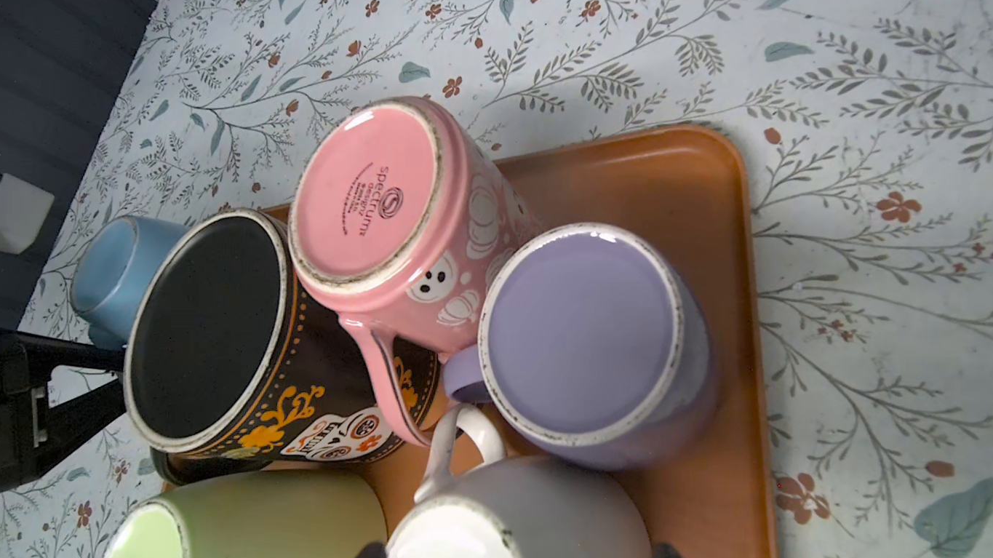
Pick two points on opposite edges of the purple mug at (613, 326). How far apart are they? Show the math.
Real span ≈ 7.1 cm
Opposite edges: (544, 449), (656, 251)
Apparent span = sqrt((656 - 544)^2 + (449 - 251)^2) = 227 px
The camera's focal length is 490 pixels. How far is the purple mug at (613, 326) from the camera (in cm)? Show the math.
Distance from the camera = focal length * real span / apparent span = 490 * 7.1 / 227 = 15.3 cm
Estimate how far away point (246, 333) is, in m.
0.199
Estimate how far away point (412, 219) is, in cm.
17.5
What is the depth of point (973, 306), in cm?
19.5
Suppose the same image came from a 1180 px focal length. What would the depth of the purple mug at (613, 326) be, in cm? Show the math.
Distance from the camera = focal length * real span / apparent span = 1180 * 7.1 / 227 = 36.9 cm
